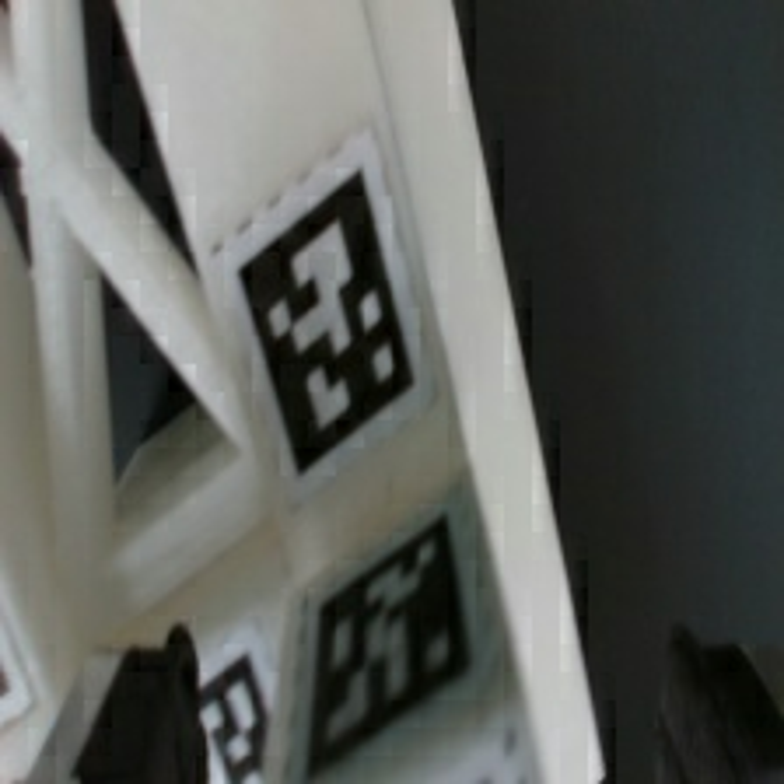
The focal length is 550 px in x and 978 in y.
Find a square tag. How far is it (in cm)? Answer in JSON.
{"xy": [323, 288], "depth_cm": 8.6}
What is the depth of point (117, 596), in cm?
9.8
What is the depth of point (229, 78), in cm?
8.0
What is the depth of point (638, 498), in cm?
20.3
